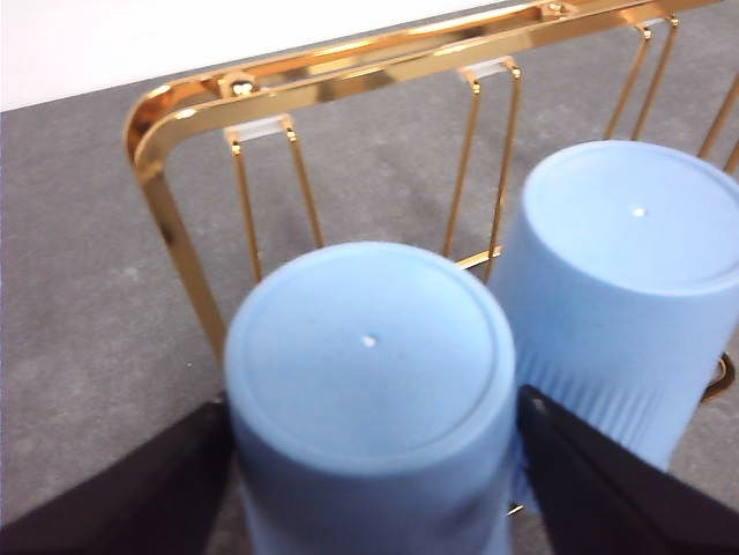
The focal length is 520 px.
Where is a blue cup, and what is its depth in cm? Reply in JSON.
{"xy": [371, 363], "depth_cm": 9.7}
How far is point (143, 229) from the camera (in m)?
0.339
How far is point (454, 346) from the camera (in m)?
0.100
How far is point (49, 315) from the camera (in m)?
0.293
